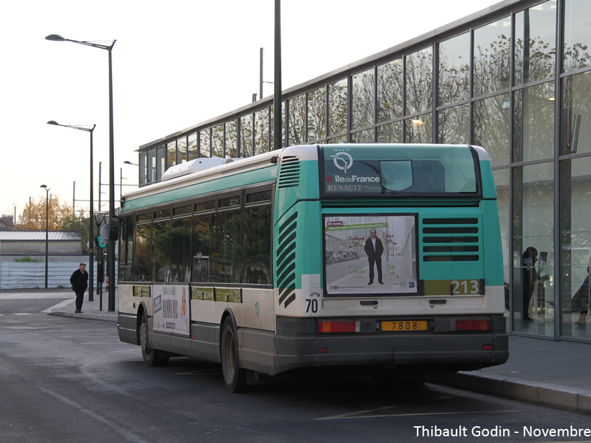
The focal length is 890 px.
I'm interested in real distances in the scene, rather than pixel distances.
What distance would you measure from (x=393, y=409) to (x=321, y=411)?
0.77 meters

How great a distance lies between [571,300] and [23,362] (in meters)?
9.69

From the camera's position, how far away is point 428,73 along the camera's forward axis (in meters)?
20.3

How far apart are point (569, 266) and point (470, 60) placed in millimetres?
5091

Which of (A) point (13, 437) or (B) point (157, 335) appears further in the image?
(B) point (157, 335)

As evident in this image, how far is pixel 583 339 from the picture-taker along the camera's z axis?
15.8m

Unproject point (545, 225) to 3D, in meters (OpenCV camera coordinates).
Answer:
(4.75, 0.07, 16.95)

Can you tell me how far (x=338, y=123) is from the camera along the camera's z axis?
24.4 meters

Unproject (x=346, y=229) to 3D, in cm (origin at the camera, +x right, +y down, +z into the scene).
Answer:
(53, 8, 931)

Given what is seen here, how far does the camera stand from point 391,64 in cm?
2167

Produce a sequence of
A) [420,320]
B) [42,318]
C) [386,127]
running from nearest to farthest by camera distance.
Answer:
[420,320] < [386,127] < [42,318]

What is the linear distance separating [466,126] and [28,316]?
745 inches

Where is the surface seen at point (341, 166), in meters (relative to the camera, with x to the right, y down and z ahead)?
(0.49, -0.59, 9.50)

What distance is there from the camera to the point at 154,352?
1440cm

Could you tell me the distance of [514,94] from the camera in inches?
691

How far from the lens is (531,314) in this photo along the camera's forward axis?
17.2 meters

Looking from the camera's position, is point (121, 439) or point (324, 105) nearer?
point (121, 439)

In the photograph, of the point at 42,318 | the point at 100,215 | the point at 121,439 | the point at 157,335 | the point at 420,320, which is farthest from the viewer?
the point at 100,215

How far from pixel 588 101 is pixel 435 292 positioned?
798 centimetres

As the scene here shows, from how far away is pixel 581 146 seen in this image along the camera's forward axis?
52.6 feet

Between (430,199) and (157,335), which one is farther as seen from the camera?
(157,335)

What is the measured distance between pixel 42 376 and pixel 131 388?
6.95ft

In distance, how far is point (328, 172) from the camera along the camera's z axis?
9.43 m
